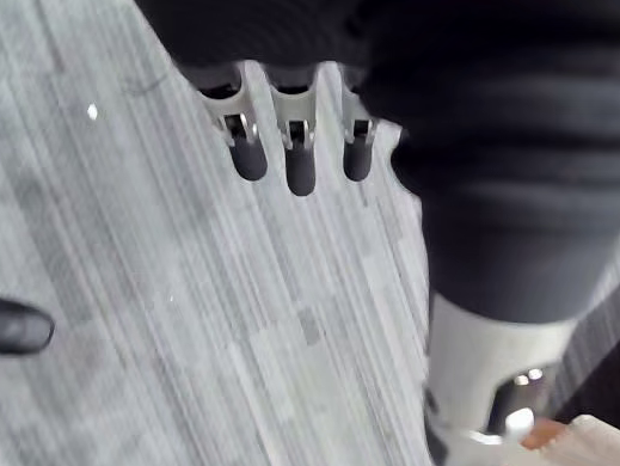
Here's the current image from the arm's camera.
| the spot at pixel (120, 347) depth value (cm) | 55.7 |
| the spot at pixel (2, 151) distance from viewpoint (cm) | 49.8 |
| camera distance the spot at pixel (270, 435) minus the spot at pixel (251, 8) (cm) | 59.2 |
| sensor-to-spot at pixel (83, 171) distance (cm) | 53.6 |
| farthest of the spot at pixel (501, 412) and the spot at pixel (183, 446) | spot at pixel (183, 446) |
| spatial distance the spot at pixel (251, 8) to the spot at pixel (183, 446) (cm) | 67.7 |
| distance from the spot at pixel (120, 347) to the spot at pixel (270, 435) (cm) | 30.6 |
